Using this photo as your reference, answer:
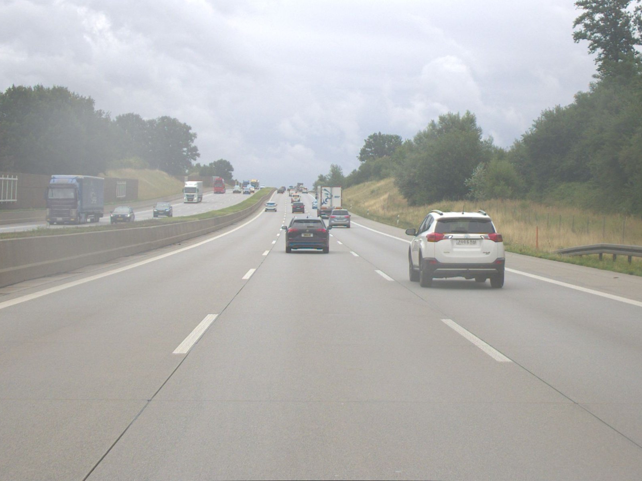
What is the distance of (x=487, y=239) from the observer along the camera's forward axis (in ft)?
90.4

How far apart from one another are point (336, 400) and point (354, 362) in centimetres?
292

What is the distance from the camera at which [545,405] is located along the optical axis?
11317 mm

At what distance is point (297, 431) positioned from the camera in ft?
32.1

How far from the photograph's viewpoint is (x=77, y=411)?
420 inches

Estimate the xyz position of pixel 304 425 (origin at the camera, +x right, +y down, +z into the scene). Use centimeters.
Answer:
(-12, 135, 1007)

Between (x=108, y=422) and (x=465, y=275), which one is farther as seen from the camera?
(x=465, y=275)

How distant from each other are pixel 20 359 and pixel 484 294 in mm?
14091

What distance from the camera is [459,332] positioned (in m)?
18.1

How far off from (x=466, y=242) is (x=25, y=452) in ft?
64.1

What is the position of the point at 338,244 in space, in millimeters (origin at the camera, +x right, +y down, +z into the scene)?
(643, 141, 52176)

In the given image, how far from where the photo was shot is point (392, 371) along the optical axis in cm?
1358

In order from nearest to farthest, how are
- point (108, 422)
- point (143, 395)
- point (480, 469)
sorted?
1. point (480, 469)
2. point (108, 422)
3. point (143, 395)

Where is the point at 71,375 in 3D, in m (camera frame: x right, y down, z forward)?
(-2.36, 1.27, 13.01)

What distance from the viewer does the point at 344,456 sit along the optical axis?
28.7ft

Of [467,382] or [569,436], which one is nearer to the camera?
[569,436]

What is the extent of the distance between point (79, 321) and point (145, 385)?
23.6 feet

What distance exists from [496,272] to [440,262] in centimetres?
141

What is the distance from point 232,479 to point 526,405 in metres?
4.00

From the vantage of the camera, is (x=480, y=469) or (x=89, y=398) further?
(x=89, y=398)

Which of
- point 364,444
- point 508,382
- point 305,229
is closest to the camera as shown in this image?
point 364,444

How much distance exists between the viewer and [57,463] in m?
8.41

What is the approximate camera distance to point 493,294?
26.9 meters
